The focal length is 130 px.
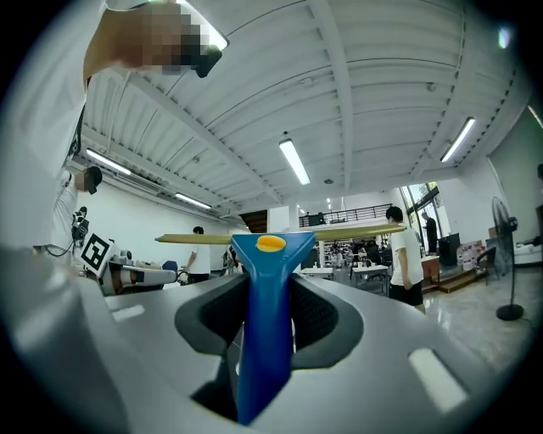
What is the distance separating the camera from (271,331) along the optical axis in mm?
63

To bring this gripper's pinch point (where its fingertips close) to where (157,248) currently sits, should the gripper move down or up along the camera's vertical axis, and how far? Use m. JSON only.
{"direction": "down", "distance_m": 1.129}

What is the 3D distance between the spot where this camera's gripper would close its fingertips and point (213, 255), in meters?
5.974

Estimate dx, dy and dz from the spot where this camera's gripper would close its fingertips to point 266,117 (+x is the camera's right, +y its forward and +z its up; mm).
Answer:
(-67, 1436, 1375)

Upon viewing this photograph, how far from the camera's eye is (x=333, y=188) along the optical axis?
3355 mm

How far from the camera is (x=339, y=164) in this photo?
2.419 meters

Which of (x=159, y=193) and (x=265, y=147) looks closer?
(x=265, y=147)

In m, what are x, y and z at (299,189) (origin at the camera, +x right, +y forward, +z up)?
(0.784, 3.544, 0.654)

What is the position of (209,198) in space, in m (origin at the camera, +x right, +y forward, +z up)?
(-1.935, 3.700, 0.424)

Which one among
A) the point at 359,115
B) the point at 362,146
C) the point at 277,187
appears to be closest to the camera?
the point at 359,115

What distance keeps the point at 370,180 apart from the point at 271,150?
9.084 feet

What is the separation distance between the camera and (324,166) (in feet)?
8.370

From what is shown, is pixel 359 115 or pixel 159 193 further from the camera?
pixel 159 193

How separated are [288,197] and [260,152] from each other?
193.0 centimetres

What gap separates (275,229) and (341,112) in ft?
12.133

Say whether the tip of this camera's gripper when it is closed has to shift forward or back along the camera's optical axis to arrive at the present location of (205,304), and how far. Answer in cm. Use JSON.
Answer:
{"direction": "back", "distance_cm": 4.6}

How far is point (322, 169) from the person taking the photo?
8.734 ft

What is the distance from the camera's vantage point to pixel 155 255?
124.82 inches

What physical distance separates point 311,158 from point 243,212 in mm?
3083

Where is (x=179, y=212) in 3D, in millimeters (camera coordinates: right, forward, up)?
(-3435, 4159, 7)

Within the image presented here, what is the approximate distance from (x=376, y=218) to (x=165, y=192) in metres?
9.016

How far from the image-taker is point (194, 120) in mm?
1459

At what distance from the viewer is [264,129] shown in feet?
5.693

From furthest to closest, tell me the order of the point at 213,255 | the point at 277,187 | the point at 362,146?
the point at 213,255 > the point at 277,187 > the point at 362,146

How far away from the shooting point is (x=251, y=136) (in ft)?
6.091

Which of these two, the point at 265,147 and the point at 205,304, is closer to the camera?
the point at 205,304

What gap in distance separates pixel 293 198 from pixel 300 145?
75.83 inches
